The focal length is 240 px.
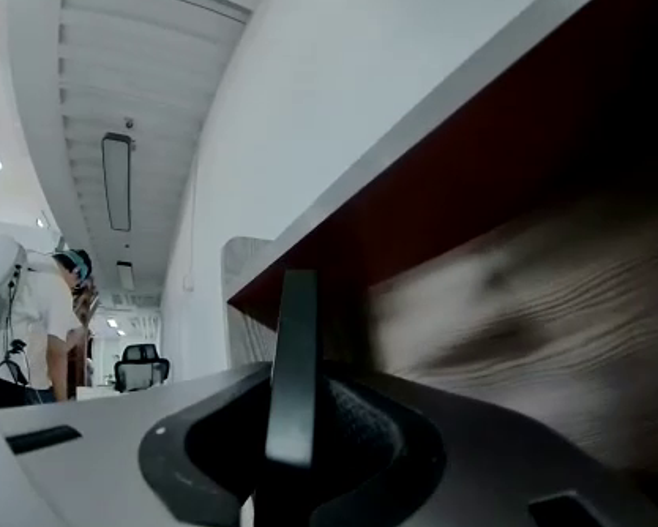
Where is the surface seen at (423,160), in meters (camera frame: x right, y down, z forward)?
(0.034, -0.035, 0.077)

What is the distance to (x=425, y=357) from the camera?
19.4 cm

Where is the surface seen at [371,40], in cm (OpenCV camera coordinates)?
(7.0, -30.7, 25.3)

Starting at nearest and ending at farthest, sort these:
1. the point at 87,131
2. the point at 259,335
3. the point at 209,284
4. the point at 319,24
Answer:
the point at 259,335 → the point at 319,24 → the point at 209,284 → the point at 87,131

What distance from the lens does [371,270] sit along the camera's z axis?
190 mm

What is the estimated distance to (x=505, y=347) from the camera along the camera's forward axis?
5.80 inches

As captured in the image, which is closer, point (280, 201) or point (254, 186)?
point (280, 201)

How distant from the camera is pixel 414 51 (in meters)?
0.207

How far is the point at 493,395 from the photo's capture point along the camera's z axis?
148 millimetres

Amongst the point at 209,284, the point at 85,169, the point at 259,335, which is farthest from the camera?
the point at 85,169

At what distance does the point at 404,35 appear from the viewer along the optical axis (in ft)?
0.700

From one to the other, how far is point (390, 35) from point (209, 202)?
92.9cm

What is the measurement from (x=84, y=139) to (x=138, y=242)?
1.735 meters

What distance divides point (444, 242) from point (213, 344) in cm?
75.3

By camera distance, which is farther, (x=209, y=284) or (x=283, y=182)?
(x=209, y=284)

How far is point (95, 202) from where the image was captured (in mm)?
1796

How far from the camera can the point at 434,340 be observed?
18.9 centimetres

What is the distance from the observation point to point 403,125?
2.82 inches

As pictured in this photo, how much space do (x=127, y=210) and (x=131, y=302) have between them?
3.935m

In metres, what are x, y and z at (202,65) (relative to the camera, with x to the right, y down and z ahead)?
(-0.782, -1.277, 1.098)

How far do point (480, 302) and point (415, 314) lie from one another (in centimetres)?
5.6

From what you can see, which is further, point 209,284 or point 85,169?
point 85,169

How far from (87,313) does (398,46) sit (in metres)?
4.532
